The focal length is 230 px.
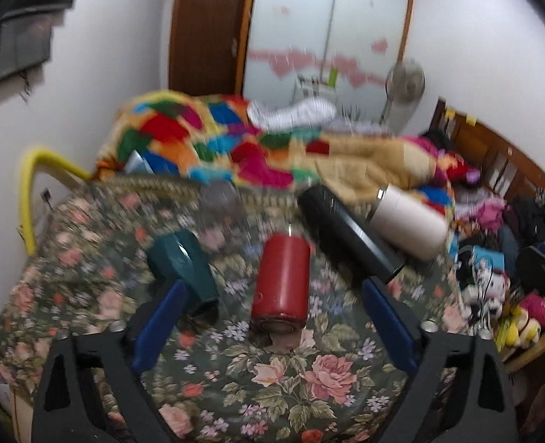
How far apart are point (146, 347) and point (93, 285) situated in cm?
30.3

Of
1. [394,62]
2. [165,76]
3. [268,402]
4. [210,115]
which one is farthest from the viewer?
[165,76]

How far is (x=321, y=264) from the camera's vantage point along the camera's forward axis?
12.19 inches

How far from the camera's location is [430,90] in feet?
4.196

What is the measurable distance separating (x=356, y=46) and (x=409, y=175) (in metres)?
1.715

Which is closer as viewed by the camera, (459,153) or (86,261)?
(86,261)

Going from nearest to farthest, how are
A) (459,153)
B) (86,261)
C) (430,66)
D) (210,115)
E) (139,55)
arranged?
1. (86,261)
2. (210,115)
3. (459,153)
4. (430,66)
5. (139,55)

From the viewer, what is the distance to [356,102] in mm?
1869

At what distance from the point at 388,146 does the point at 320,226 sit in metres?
0.524

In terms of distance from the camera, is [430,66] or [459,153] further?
[430,66]

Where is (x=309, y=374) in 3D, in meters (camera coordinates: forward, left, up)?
(0.200, -0.039, -0.164)

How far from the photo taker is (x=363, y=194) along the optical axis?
0.615 m

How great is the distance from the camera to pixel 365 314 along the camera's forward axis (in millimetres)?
257

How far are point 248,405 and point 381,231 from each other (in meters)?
0.306

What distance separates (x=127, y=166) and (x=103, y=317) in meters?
0.459

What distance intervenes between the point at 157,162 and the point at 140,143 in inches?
4.56

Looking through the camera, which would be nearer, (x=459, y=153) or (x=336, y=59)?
(x=459, y=153)

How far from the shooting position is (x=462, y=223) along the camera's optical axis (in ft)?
2.465

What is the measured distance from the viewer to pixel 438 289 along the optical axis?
0.949 ft

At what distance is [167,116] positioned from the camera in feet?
2.082

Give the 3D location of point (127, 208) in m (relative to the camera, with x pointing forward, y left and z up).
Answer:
(0.472, 0.354, 0.031)

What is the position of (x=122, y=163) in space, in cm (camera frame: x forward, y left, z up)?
(57.5, 46.8, 17.6)

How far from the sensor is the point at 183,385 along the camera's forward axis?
0.174m
